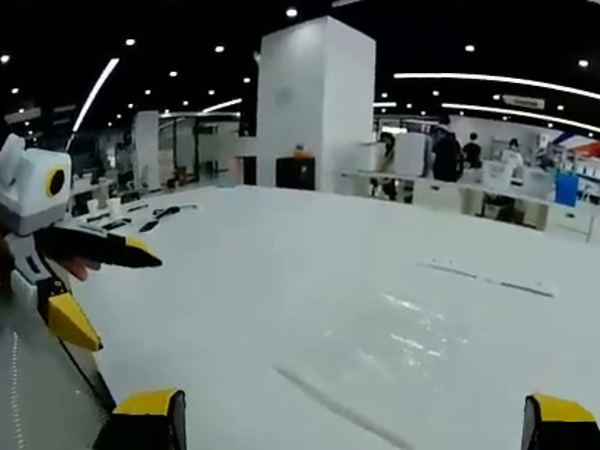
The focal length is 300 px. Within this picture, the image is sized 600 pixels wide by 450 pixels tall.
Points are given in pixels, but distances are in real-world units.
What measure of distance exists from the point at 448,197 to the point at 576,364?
227.5cm

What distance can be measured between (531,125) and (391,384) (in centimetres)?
711.6

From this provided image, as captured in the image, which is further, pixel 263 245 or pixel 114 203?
pixel 114 203

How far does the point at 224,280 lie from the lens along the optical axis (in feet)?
1.739

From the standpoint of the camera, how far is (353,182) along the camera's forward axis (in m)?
3.240

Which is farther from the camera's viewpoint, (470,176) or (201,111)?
(201,111)

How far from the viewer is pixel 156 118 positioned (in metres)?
5.702

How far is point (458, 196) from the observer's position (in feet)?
7.363

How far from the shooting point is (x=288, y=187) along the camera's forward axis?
2.983 m

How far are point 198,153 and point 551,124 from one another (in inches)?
315.15

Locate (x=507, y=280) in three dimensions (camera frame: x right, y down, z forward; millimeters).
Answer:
(410, 104, 476)

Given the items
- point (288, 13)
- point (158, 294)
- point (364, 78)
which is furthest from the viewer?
point (364, 78)

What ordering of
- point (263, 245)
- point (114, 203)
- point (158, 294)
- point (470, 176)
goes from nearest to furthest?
point (158, 294)
point (263, 245)
point (114, 203)
point (470, 176)

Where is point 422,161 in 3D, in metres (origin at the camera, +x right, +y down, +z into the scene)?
(1.054, -0.585, 2.413)

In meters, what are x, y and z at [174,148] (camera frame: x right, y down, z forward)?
(-2.825, -1.727, 6.061)

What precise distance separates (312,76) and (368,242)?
256.5 cm

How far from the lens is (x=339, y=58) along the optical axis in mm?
2766

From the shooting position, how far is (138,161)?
5.525 metres

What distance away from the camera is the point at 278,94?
306.5cm

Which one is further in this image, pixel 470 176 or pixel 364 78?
pixel 364 78

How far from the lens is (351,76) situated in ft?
9.743

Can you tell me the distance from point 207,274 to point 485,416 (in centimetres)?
51.0

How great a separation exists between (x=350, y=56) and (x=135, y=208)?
2.718 meters
